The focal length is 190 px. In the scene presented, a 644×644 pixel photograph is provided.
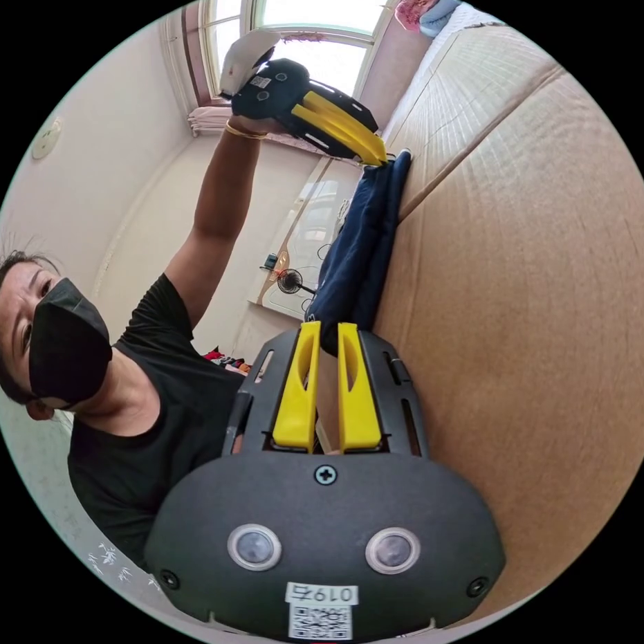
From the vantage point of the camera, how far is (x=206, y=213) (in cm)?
22.3

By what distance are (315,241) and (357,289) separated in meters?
1.574

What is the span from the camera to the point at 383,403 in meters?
0.069

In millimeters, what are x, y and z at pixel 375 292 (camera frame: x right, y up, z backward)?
(50, 28, -173)

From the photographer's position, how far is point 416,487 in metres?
0.037

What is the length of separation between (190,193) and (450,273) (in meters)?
2.502

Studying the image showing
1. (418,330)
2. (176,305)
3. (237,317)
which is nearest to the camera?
(418,330)

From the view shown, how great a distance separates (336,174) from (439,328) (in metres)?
2.303

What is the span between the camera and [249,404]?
0.069 m

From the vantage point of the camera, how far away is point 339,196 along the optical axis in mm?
1706

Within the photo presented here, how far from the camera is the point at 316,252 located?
1.576 meters

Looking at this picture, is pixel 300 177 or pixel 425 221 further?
pixel 300 177

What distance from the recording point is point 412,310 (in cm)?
11.2

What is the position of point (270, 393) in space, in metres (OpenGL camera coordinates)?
(-0.021, -0.028, -0.073)

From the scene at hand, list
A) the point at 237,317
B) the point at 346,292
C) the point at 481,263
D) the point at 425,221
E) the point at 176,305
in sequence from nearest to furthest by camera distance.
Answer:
the point at 481,263 < the point at 425,221 < the point at 346,292 < the point at 176,305 < the point at 237,317

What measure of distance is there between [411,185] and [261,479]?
253mm

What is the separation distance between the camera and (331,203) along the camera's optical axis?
1689mm

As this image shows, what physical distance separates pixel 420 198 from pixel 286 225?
1757 mm

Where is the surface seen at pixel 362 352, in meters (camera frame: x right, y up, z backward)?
(0.020, -0.015, -0.095)

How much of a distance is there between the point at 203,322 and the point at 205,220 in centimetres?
160.1

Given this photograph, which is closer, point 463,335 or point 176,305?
point 463,335

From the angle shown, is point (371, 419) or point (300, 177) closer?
point (371, 419)

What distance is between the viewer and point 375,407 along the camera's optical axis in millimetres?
69
